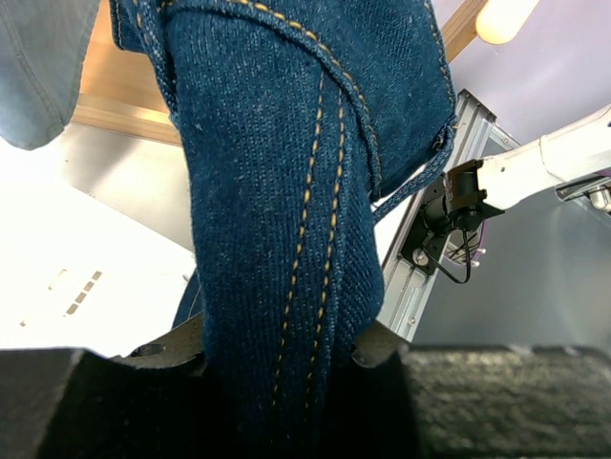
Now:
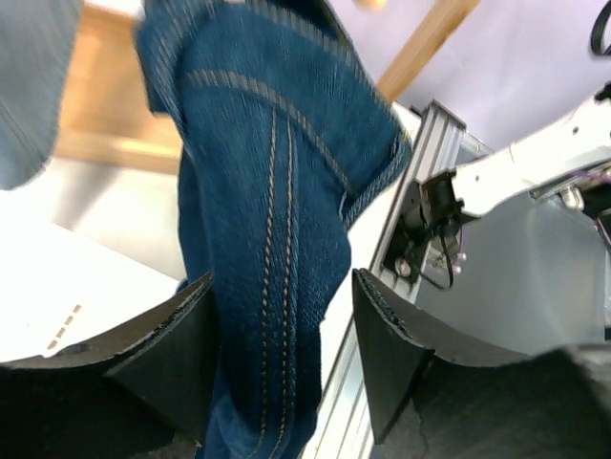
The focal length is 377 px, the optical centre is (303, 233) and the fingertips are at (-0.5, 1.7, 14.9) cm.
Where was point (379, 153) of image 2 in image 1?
[424, 145]
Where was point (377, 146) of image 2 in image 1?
[425, 137]
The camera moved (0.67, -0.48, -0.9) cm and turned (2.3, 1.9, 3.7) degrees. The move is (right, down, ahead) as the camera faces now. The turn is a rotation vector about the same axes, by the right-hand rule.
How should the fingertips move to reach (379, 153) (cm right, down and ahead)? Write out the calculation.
Match in image 1: (424, 145)
Lens distortion: small
With the camera's turn undone = (424, 145) rotated by (-2.3, -1.9, -3.7) degrees = (404, 155)
Shift in x = 404 - 379 = 25 px
Pixels from centre = 404 - 303 = 101 px
Depth = (focal length * move right - pixels from centre * move ahead) / shift = (377 * 0.67 - 101 * (-0.9)) / 25 = (252.59 - (-90.9)) / 25 = 343.49 / 25 = 13.7 cm
Right of the camera = (x - centre x) * depth / focal length = (379 - 303) * 13.7 / 377 = 2.8 cm
Down from the camera = (y - centre y) * depth / focal length = (153 - 233) * 13.7 / 377 = -2.9 cm
From the fingertips = (right, down, depth) - fingertips = (2.8, -2.9, 13.7) - (-0.5, 1.7, 14.9) = (3.3, -4.6, -1.2) cm
Would the fingertips close on that exact spot? no
